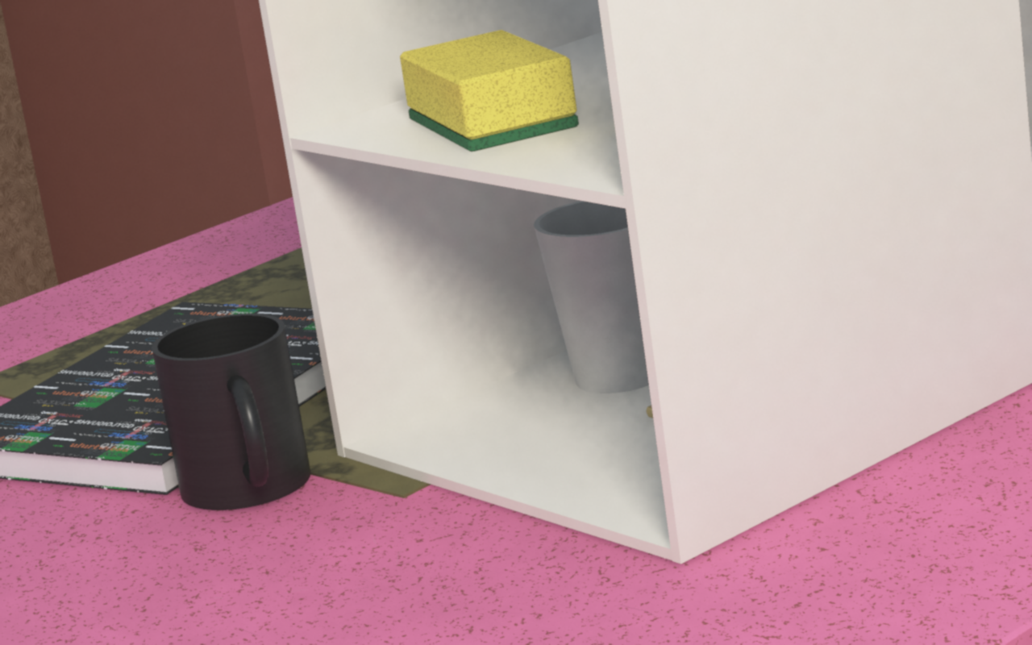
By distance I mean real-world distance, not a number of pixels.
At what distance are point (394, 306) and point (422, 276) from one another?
0.96 inches

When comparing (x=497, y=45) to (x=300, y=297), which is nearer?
(x=497, y=45)

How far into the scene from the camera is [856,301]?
51.42 inches

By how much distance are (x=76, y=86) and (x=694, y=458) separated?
226.3 cm

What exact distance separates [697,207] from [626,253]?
0.691ft

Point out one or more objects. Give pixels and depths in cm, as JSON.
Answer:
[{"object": "cup", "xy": [595, 294], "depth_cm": 144.0}, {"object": "mug", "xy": [231, 411], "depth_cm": 137.9}]

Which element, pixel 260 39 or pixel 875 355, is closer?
pixel 875 355

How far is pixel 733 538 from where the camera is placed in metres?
1.275

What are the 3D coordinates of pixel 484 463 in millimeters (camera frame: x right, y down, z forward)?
(-16, 74, 1392)

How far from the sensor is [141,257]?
1877mm

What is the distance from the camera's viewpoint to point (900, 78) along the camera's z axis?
4.270 feet

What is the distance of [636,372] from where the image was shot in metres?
1.462

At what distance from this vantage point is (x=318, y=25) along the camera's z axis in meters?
1.390

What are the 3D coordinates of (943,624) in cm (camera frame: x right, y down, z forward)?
(18.6, 13.1, 115.8)

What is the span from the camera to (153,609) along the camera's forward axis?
1.292 meters

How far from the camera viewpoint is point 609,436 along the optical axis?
1.404 meters

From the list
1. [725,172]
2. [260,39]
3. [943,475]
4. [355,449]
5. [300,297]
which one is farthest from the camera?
[260,39]

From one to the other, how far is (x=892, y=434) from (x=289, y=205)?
0.722m
